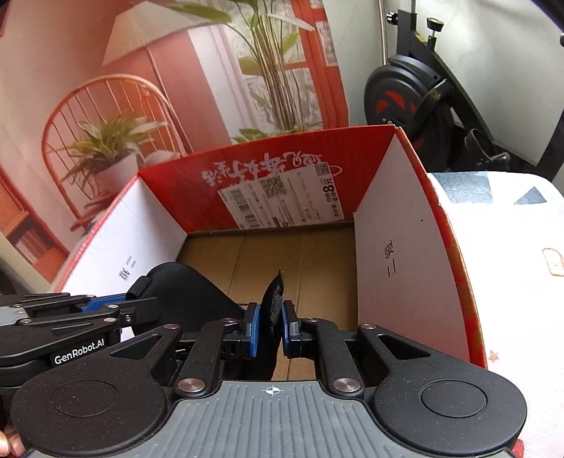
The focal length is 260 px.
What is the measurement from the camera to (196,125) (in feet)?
2.221

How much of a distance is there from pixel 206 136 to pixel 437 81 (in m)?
0.770

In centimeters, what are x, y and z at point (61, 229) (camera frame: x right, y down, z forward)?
(-72.0, -5.8, 68.9)

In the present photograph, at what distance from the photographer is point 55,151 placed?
540mm

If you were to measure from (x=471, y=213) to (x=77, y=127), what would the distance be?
2.951 ft

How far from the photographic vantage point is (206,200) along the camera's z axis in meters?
0.328

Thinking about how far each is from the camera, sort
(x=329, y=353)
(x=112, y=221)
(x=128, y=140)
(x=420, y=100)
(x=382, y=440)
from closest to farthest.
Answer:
(x=382, y=440) → (x=329, y=353) → (x=112, y=221) → (x=128, y=140) → (x=420, y=100)

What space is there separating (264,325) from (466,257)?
0.852 feet

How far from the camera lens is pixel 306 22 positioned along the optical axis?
55.5 centimetres

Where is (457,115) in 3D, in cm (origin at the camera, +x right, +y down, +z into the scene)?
(60.2, -42.6, 62.3)

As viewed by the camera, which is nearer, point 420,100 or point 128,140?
point 128,140

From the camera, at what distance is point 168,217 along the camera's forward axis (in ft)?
1.162

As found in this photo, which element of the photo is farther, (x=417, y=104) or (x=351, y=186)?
(x=417, y=104)

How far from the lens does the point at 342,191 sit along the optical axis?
28.5 cm

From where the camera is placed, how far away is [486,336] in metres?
0.180

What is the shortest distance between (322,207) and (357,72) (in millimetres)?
1087

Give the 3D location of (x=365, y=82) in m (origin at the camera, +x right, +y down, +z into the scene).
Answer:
(0.443, -0.774, 1.018)

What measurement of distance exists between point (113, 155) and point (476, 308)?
829 mm

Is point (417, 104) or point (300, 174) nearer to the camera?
point (300, 174)

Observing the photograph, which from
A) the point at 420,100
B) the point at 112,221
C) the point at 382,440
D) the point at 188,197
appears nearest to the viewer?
the point at 382,440

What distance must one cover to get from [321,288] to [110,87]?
2.323ft

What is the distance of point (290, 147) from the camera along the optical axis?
0.838ft

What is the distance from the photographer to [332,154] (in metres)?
0.252
